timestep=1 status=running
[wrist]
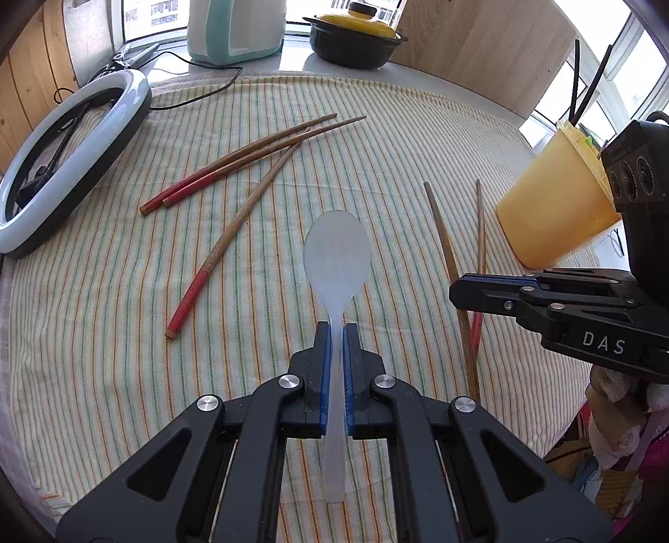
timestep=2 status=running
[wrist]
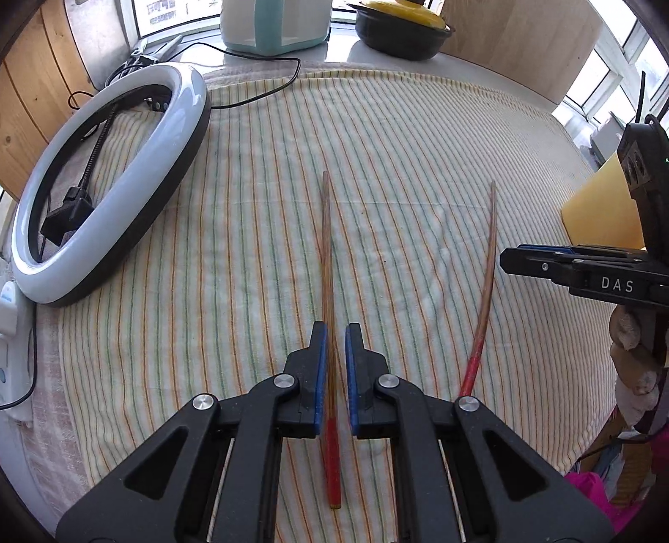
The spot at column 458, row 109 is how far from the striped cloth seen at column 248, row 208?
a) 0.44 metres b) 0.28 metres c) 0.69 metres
b)
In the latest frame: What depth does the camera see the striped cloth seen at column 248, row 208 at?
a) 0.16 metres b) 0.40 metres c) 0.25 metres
a)
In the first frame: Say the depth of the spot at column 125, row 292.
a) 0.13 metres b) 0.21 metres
a)
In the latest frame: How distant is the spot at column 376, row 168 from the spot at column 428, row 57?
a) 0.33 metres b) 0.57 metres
a)
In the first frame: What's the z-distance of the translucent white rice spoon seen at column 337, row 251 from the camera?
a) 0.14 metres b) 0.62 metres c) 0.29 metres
a)
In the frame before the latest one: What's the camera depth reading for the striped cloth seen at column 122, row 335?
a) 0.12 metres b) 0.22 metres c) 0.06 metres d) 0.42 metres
a)
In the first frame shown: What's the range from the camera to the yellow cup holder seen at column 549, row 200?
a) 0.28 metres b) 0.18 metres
b)
